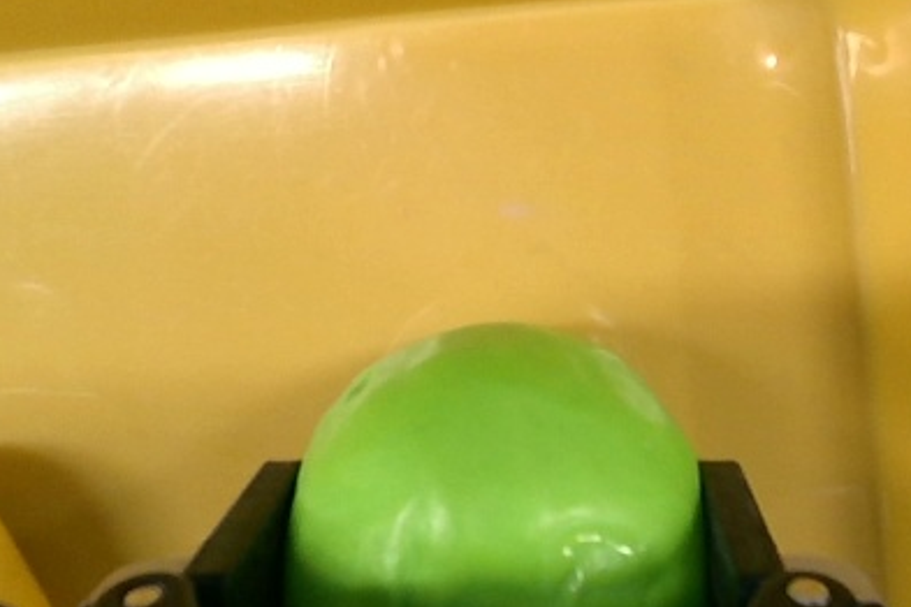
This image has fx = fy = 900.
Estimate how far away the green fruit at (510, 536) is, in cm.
14.0
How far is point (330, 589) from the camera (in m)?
0.132
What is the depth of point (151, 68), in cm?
19.4
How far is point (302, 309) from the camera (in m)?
0.195
